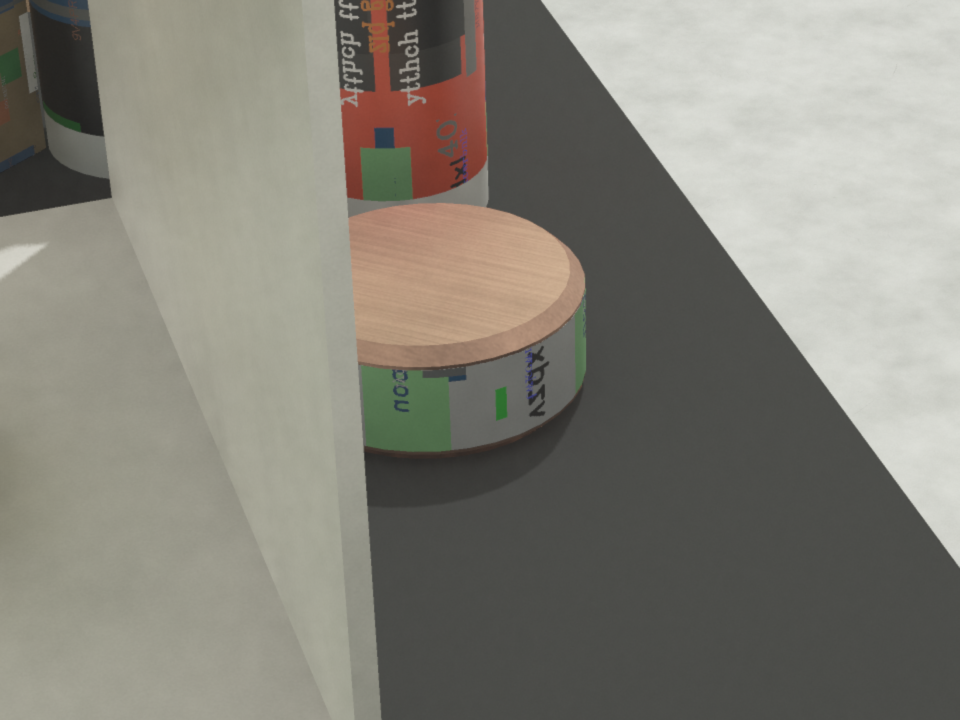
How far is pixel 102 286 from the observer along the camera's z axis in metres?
0.72

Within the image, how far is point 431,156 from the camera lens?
2.413ft

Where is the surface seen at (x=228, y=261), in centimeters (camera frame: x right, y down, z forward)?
(-5.8, -2.3, 57.0)

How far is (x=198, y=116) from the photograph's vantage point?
1.877 feet

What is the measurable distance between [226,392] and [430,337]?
0.186 feet

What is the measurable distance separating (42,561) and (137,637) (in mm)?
41

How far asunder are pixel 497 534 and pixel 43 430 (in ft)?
0.42

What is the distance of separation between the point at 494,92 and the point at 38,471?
0.26 meters

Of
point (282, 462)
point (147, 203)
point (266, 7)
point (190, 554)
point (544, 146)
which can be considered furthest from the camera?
point (544, 146)

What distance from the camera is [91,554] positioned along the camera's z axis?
1.993 feet

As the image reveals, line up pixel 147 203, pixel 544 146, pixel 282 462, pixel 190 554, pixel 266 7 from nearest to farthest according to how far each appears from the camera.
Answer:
pixel 266 7 → pixel 282 462 → pixel 190 554 → pixel 147 203 → pixel 544 146

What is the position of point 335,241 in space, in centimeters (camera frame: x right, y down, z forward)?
(-2.7, -2.2, 46.3)

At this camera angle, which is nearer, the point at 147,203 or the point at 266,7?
the point at 266,7

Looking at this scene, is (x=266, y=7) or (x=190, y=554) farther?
(x=190, y=554)

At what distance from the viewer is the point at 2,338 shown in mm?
697

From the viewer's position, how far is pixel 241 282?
558mm

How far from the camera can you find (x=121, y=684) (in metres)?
0.56

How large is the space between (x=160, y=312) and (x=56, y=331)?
0.098 ft

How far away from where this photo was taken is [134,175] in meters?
0.70

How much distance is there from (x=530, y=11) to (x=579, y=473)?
29.6 centimetres

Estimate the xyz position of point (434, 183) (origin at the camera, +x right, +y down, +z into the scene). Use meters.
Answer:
(-0.014, -0.053, 0.741)

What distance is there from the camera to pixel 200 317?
631 millimetres
